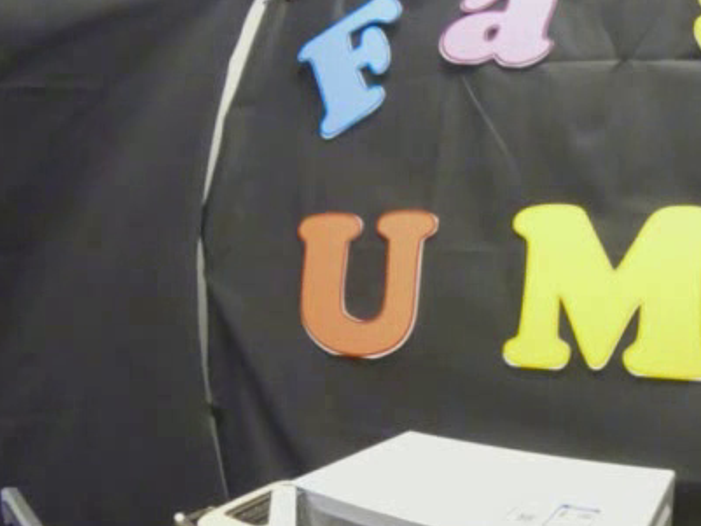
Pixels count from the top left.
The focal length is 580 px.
Q: The point at column 217, row 186 is it farther from camera than the point at column 387, row 56?
1: No 2: Yes
A: 2: Yes
Q: whats closer to the camera the point at column 208, row 338 or the point at column 532, row 292
1: the point at column 532, row 292 2: the point at column 208, row 338
A: 1: the point at column 532, row 292
Q: What is the Euclidean distance between the point at column 217, row 186 and the point at column 558, row 444? No need to be exact.
A: 4 ft.
Q: How much distance separates the camera from the point at column 198, row 135?
1: 2 ft 2: 4 ft 3: 7 ft 4: 3 ft
A: 2: 4 ft
